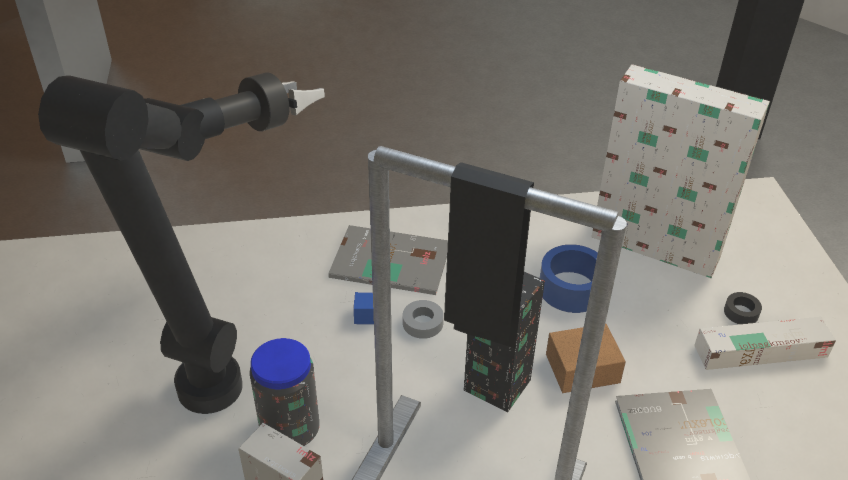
Is the box at (x=764, y=343) farther from the camera than the spot at (x=361, y=199), or is it the other way around?
spot at (x=361, y=199)

Now find how far the spot at (x=658, y=159) is from the book at (x=407, y=260). In m, please. Just the number.
0.42

The book at (x=407, y=260) — depth in m? Just the number.
1.45

Does the spot at (x=658, y=159) or the spot at (x=731, y=38) sit farther from the camera?
spot at (x=731, y=38)

